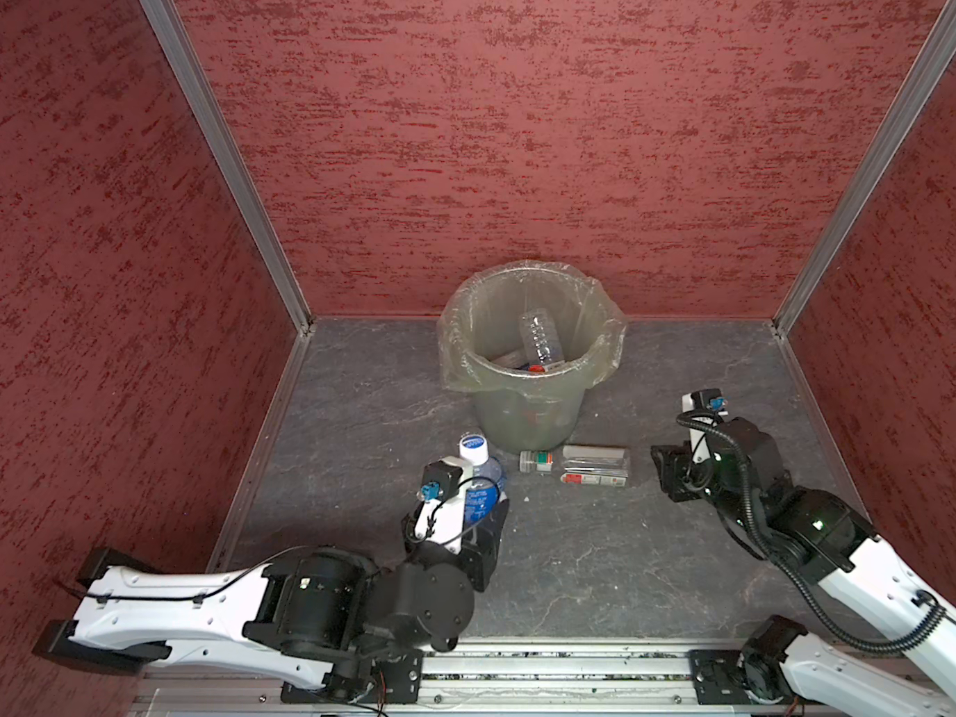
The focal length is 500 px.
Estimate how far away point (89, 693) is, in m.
0.659
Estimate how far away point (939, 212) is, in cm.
81.4
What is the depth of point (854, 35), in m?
0.788
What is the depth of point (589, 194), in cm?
99.6
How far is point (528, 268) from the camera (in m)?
0.930
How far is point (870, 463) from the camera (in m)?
0.971
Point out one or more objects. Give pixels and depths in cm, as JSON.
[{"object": "blue cap clear bottle", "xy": [540, 343], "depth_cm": 95.0}, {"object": "green band square bottle", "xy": [580, 464], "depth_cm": 99.0}, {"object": "black corrugated cable", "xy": [936, 610], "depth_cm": 41.7}, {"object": "clear plastic bin liner", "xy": [559, 335], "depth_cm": 98.2}, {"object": "grey mesh waste bin", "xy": [560, 335], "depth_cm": 98.2}, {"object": "aluminium base rail", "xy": [509, 681], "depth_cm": 76.9}]
